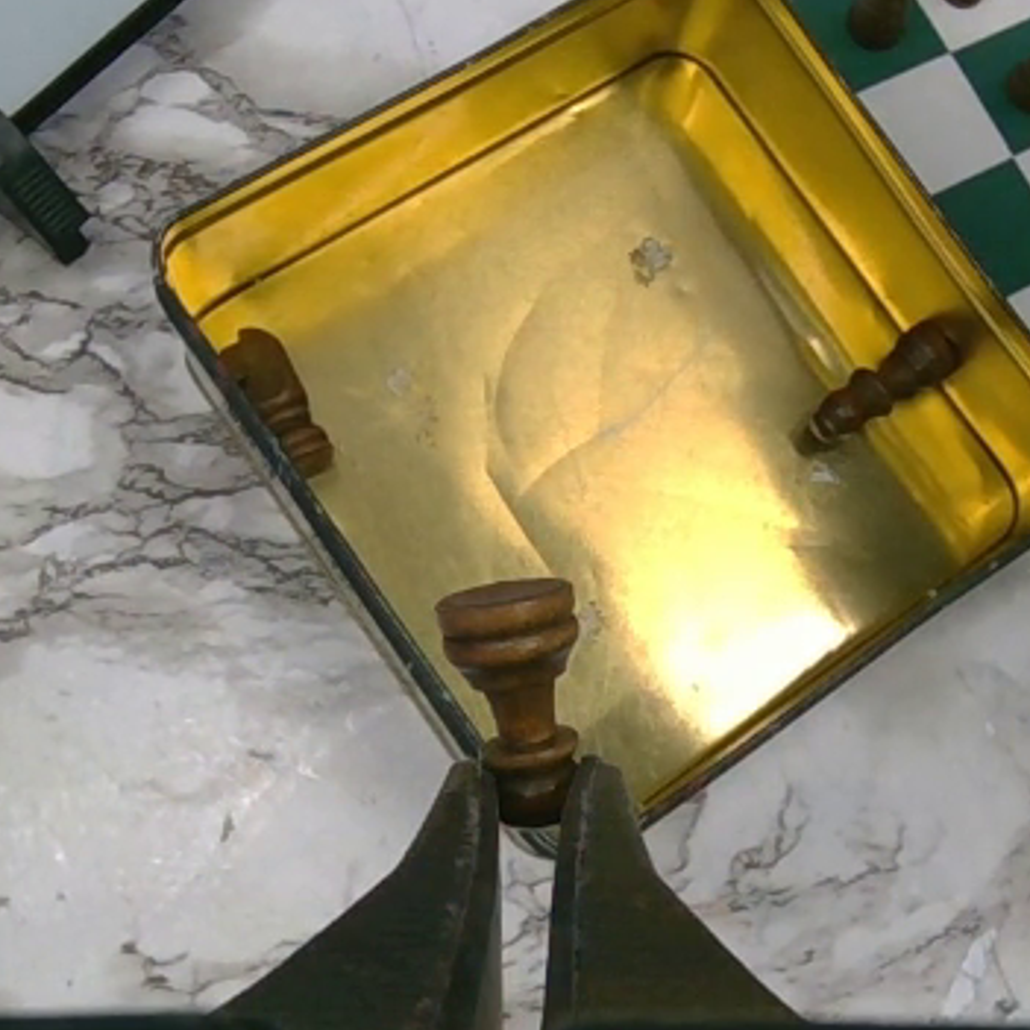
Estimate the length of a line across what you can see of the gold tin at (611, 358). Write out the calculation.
True size ≈ 17.4 cm
Endpoints: (415, 88), (842, 677)
Size in pixels = √((842 − 415)² + (677 − 88)²) = 727 px
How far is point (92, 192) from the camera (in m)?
0.334
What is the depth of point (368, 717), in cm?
32.3
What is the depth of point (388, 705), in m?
0.324
